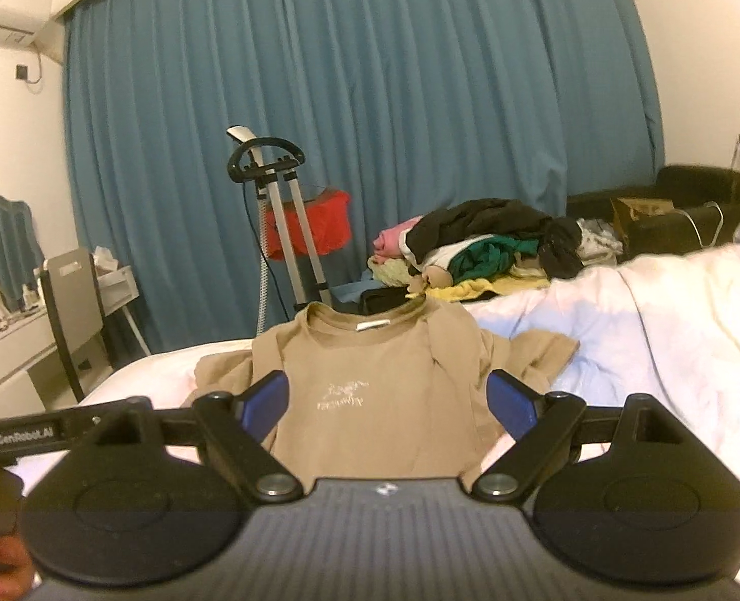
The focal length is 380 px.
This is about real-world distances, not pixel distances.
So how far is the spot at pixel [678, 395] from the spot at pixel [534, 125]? Roughly 1.35 m in a straight line.
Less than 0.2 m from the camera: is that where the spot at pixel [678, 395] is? no
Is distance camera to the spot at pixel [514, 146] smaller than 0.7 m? no
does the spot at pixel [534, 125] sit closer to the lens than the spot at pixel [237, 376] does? no
